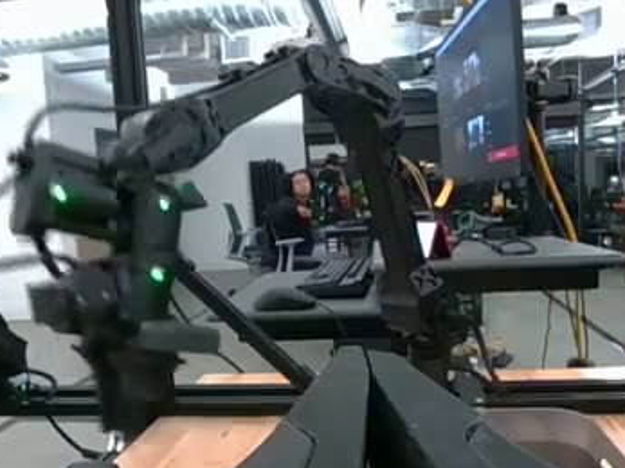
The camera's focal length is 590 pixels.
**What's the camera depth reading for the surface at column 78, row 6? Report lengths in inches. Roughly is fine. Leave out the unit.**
184

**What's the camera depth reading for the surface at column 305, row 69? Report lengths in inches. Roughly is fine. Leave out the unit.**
24

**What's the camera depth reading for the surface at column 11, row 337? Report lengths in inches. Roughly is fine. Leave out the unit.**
33

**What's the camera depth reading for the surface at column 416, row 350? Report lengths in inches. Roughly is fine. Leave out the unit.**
29

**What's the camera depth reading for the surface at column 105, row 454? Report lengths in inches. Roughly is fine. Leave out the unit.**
26

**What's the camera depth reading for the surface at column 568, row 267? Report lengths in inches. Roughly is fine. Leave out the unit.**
41

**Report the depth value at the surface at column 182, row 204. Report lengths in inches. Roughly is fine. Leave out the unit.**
20

